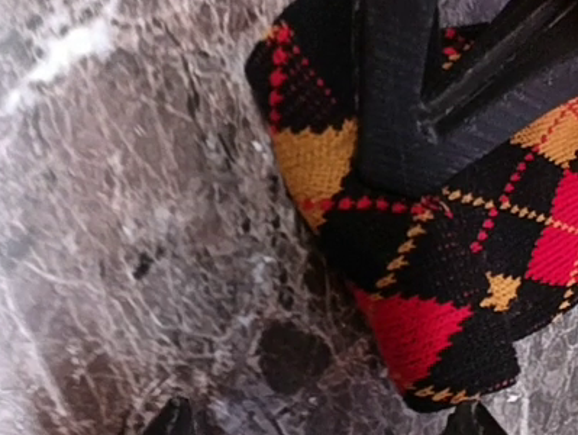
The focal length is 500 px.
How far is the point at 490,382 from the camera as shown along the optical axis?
0.09 m

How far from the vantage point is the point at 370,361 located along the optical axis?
0.11 metres

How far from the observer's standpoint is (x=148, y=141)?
9.4 cm

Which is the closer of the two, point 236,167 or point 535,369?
point 236,167

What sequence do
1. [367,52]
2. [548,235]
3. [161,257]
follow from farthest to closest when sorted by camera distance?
[548,235] → [161,257] → [367,52]

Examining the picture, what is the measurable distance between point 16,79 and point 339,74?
0.06m

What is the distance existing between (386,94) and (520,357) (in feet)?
0.31

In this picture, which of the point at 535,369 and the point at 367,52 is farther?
the point at 535,369

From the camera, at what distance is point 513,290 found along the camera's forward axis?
110mm

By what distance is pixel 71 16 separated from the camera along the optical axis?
88mm

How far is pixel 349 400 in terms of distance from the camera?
11.0cm

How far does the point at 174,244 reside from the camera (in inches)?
3.80

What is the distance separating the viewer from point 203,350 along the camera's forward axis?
98 mm

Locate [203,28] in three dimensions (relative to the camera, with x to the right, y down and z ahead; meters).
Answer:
(-0.018, -0.039, 0.098)

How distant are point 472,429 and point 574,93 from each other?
2.24 inches

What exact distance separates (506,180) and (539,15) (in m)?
0.05

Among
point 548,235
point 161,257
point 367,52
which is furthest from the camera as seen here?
point 548,235

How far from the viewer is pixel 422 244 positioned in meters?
0.09

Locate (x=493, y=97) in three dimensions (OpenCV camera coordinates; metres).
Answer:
(0.034, -0.021, 0.078)

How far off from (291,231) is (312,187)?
0.01m

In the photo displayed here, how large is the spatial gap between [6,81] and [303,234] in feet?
0.23

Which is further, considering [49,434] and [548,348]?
[548,348]

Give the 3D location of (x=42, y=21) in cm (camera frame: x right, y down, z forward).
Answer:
(-4.9, -4.0, 8.6)
